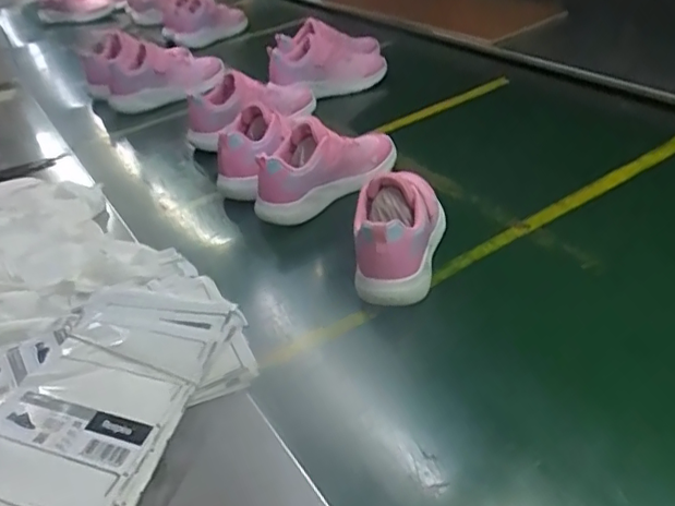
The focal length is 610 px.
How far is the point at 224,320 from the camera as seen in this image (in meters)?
0.555

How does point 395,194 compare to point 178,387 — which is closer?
point 178,387

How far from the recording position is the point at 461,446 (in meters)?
0.492

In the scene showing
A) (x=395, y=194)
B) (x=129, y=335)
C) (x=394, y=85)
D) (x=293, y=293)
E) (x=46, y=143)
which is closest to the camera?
(x=129, y=335)

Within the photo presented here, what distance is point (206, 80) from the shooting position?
3.885 ft

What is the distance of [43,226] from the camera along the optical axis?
0.707 meters

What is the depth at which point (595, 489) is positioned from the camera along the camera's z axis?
0.440 m

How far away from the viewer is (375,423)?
515 mm

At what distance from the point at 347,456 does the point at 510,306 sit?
204mm

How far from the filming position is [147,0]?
163.4 cm

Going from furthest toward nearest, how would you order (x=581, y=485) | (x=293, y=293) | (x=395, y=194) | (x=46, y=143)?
(x=46, y=143), (x=293, y=293), (x=395, y=194), (x=581, y=485)

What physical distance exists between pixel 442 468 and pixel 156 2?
153.9 centimetres

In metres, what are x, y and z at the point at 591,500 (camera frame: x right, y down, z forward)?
(0.180, 0.175, 0.435)

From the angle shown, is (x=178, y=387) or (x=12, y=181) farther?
(x=12, y=181)

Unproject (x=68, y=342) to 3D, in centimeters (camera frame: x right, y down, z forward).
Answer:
(-24.7, 8.2, 56.1)

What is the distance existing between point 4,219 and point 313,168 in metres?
0.382

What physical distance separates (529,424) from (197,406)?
0.888 ft

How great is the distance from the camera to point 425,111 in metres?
1.037

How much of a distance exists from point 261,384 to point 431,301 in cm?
19.8

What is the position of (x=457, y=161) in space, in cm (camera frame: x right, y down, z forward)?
(20.4, -15.5, 104.0)

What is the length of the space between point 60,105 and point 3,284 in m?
0.779

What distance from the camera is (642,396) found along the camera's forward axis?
0.493 meters

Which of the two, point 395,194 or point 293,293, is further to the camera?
point 293,293
